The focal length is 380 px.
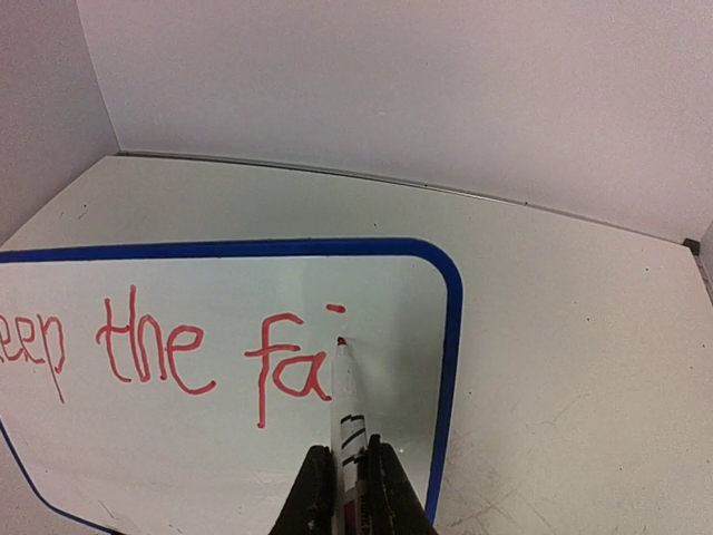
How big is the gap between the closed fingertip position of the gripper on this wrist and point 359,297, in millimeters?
62

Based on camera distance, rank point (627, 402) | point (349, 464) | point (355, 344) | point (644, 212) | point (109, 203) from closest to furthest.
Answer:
point (349, 464)
point (355, 344)
point (627, 402)
point (644, 212)
point (109, 203)

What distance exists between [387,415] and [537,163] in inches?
17.99

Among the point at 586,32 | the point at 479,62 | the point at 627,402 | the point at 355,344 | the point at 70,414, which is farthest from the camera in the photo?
the point at 479,62

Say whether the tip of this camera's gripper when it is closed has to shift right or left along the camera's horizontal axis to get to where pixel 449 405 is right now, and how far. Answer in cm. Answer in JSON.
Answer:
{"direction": "right", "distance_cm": 3.9}

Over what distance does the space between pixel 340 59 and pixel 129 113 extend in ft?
1.633

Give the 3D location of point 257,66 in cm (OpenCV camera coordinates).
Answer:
(-13.8, -31.4, 52.3)

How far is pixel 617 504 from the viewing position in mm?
212

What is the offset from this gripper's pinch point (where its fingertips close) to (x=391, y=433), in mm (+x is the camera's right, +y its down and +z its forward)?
(16, 18, 59)

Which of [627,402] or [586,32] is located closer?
[627,402]

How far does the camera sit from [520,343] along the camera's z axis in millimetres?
333

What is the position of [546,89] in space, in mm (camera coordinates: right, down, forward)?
(248, -226, 401)

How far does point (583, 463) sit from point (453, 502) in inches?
4.47

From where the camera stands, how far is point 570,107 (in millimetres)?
402

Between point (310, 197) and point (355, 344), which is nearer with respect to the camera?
point (355, 344)

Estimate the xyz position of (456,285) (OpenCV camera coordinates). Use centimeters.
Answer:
(3.9, 0.6, 13.6)

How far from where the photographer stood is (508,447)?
0.263m

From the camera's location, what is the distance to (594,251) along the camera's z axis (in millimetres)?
417

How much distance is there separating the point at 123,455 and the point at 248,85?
552mm

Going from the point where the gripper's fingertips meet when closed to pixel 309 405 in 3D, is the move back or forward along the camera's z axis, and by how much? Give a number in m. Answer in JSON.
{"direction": "forward", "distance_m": 0.059}

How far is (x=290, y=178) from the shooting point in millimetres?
561

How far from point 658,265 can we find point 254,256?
51.1cm

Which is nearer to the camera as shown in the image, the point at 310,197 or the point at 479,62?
the point at 479,62

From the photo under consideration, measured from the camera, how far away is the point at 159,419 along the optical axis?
0.532 feet

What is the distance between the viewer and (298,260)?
0.451ft

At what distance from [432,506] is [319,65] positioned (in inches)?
20.87

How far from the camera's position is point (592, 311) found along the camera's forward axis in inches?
13.83
